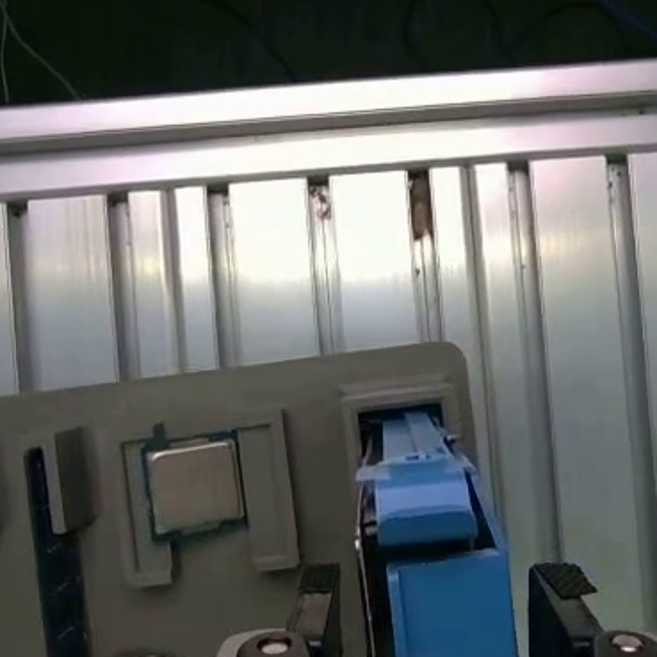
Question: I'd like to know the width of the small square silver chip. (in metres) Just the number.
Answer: 0.032

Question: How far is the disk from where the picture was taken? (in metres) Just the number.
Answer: 0.119

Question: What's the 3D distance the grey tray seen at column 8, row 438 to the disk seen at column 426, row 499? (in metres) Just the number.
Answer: 0.212

